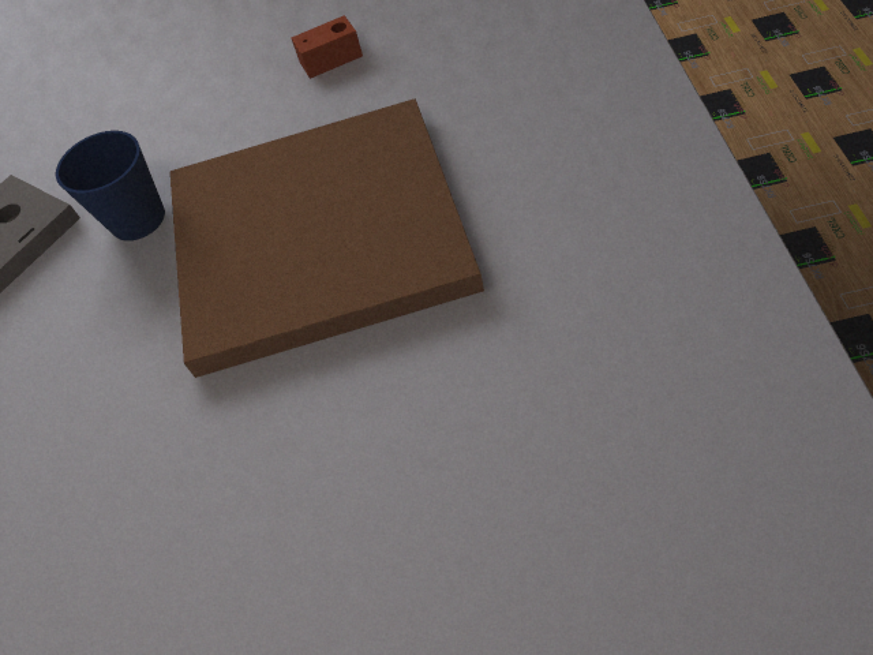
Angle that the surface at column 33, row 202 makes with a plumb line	90 degrees
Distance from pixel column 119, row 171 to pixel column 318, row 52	244 millimeters
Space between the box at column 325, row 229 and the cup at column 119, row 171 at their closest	13 millimeters
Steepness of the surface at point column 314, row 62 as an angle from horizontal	90 degrees
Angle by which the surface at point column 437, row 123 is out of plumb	90 degrees
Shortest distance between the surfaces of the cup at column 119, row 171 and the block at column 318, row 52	207 millimeters
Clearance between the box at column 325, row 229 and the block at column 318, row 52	111 millimeters
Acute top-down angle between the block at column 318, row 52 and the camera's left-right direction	25 degrees
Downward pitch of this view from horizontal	55 degrees
